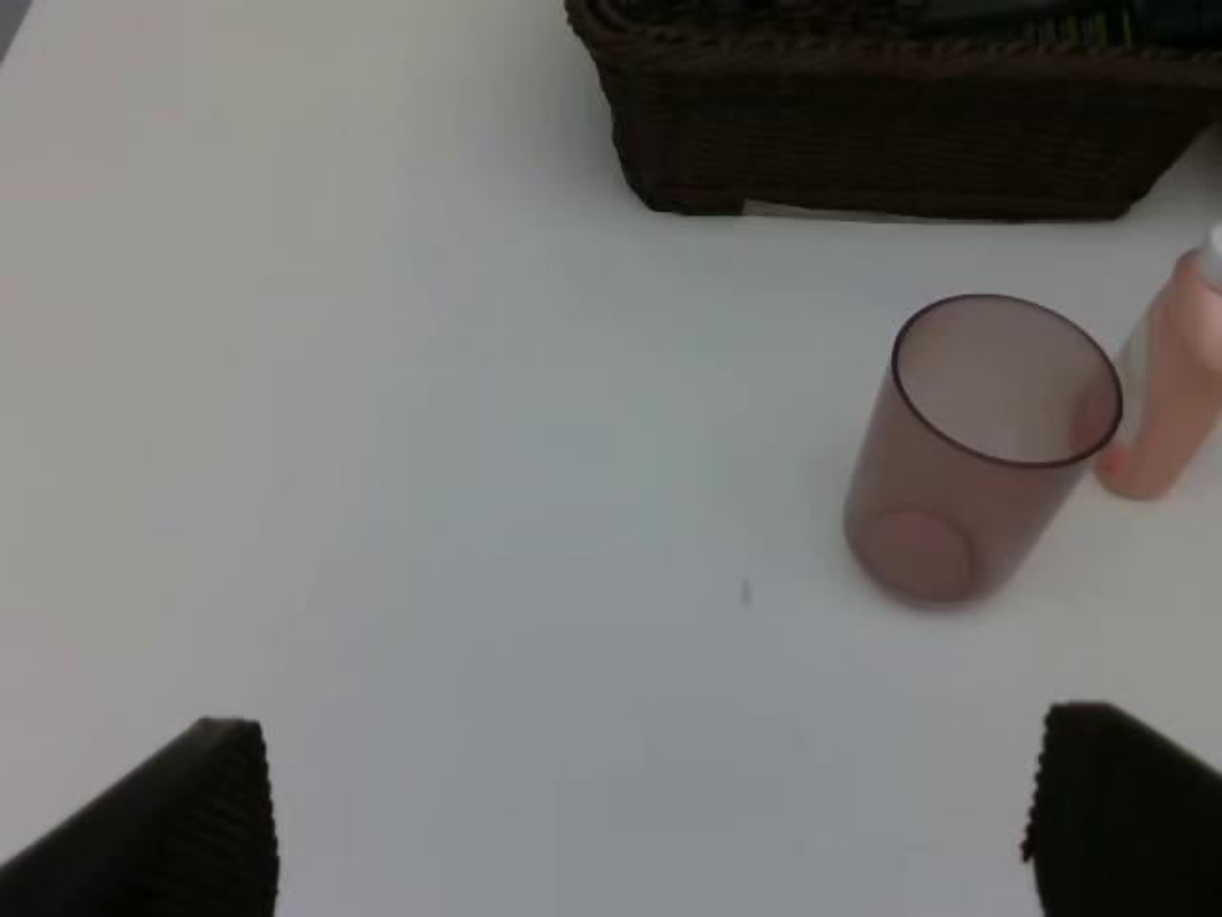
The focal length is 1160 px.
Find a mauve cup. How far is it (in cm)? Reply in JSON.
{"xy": [999, 402], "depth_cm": 41.2}
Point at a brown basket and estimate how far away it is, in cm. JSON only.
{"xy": [804, 104], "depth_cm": 48.8}
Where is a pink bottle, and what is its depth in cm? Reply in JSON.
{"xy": [1169, 363], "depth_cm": 42.6}
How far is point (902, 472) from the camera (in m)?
0.39
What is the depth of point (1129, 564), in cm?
45.2
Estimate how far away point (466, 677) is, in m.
0.41
